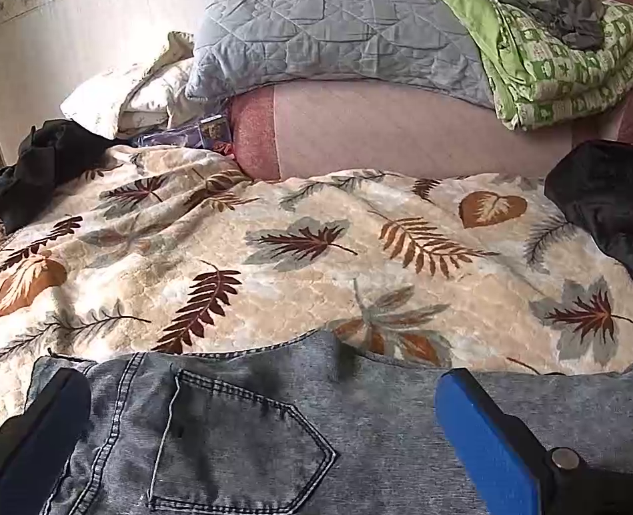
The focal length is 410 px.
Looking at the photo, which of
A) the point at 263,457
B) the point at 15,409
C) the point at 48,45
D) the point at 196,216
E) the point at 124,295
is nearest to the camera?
the point at 263,457

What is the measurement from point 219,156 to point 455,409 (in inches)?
30.15

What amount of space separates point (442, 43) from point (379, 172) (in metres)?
0.279

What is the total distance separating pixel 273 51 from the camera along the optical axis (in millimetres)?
690

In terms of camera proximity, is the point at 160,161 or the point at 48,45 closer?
the point at 160,161

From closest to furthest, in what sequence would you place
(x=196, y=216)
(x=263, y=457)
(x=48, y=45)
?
1. (x=263, y=457)
2. (x=196, y=216)
3. (x=48, y=45)

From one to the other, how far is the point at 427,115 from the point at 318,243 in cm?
36.8

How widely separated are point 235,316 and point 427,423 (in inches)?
9.44

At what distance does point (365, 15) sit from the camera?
67.3 cm

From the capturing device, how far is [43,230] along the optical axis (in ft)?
2.017

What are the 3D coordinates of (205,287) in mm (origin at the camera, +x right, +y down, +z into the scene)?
(-135, 37, 487)

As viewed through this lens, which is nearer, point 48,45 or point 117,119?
point 117,119

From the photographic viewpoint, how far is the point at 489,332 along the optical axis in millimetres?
409

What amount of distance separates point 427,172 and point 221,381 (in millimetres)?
604

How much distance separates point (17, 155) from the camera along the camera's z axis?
109.2cm

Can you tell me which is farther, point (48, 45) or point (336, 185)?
point (48, 45)

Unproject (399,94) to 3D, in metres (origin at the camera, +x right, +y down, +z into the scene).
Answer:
(0.166, -0.308, 0.731)

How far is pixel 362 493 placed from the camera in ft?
0.860

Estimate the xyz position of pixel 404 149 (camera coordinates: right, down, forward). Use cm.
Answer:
(17.2, -20.5, 75.6)

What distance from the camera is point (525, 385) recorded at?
0.325 metres

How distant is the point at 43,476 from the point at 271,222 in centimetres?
56.4

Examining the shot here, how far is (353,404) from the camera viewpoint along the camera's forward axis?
31.5 centimetres

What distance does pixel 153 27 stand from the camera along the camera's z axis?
2.946 ft
